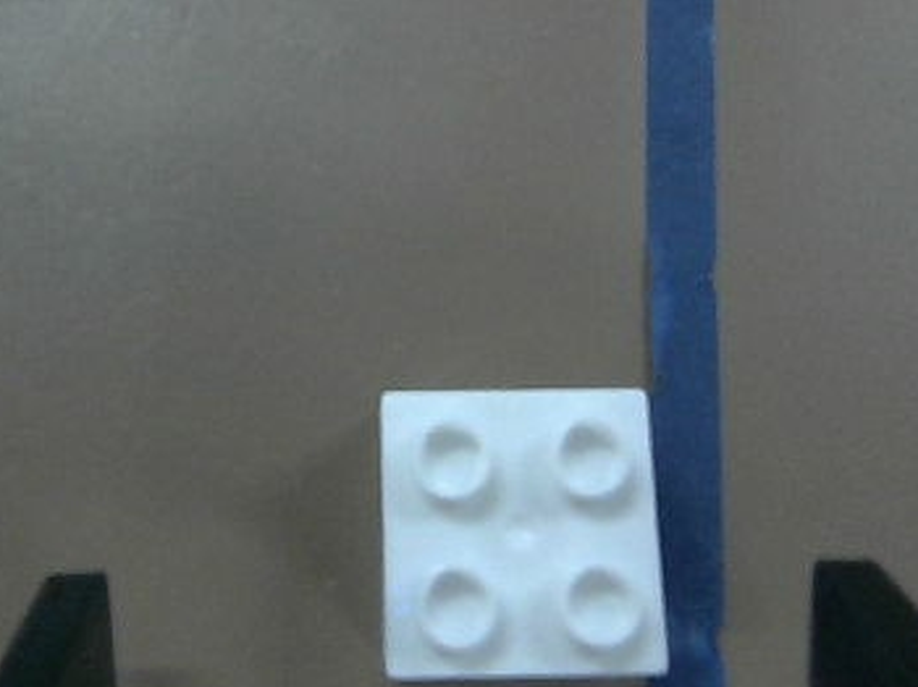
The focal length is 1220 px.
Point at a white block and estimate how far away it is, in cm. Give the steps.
Location: (520, 494)
Edges: (521, 392), (526, 675)
Size in the image = sqrt((526 - 521)**2 + (675 - 392)**2) = 283 px
True size ~ 3.1 cm
Depth = focal length * true size / size in the image = 1220 * 3.1 / 283 = 13.4 cm
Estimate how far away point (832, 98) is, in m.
0.176
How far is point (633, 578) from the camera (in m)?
0.138
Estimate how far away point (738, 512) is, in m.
0.160
